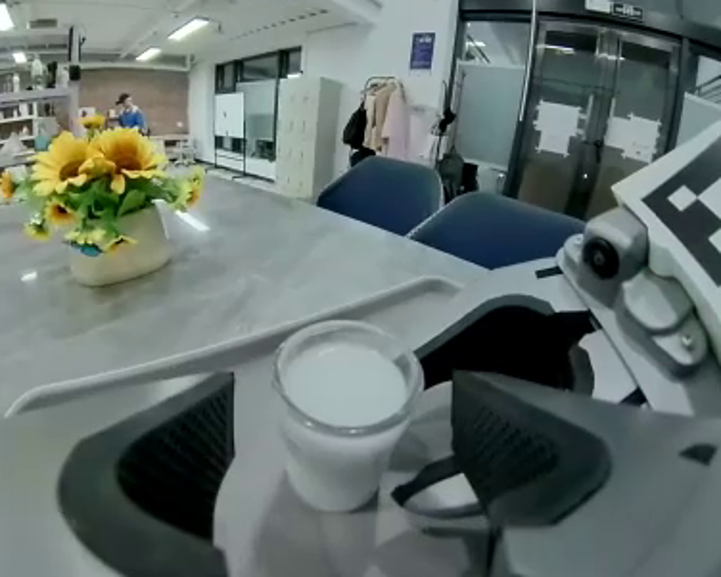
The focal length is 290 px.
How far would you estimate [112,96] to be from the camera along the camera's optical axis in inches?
164.96

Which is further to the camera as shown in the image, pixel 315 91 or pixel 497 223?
pixel 315 91

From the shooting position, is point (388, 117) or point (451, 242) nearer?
point (451, 242)

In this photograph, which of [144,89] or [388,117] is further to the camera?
[144,89]

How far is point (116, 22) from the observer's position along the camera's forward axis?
2.359 meters

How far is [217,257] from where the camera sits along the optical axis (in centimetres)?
36.2

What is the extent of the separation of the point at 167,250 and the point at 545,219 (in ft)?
1.950

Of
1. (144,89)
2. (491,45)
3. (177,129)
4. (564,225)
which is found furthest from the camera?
(177,129)

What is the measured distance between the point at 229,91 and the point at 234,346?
712.9cm

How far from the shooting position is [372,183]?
0.869 meters

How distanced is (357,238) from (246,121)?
6.060 meters

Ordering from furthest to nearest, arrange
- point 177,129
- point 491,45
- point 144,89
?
point 177,129, point 144,89, point 491,45

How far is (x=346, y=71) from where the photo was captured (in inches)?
134.54

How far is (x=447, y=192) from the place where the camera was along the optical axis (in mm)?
3211

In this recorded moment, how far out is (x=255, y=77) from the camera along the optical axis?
4758 millimetres

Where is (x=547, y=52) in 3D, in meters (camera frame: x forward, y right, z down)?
(2.248, 2.150, -2.524)

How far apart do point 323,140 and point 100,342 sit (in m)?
4.212

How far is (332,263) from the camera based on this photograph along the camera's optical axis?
0.384 m

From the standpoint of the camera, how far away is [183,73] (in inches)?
200.57

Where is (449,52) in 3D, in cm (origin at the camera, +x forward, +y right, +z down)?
(269.5, 112.0, -278.3)

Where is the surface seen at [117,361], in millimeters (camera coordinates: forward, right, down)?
(196, -196, 67)

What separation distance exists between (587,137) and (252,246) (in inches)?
145.43

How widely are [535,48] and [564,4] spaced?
2.050 feet
